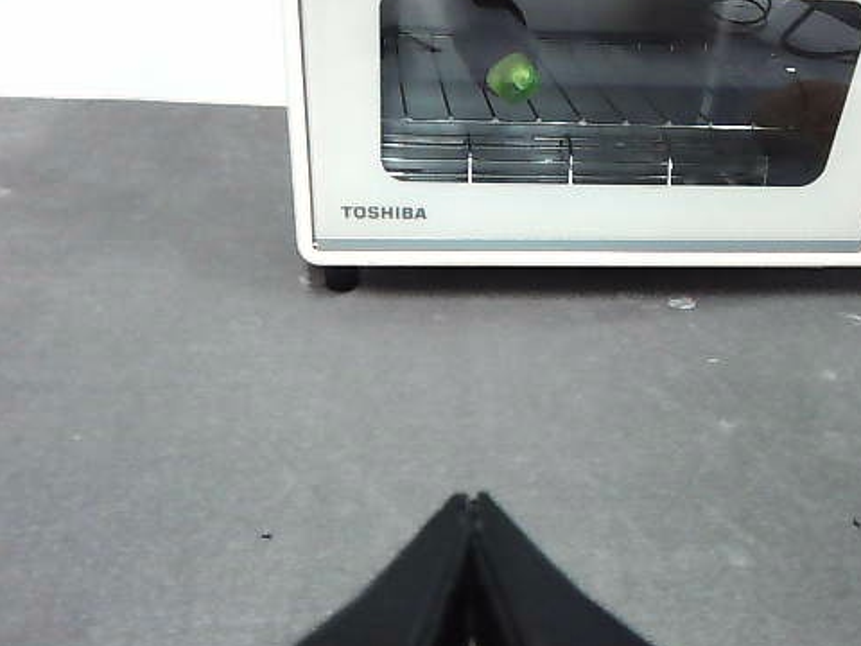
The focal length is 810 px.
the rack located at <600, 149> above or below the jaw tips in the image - above
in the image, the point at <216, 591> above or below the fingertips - below
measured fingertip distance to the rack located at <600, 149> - 11.8 inches
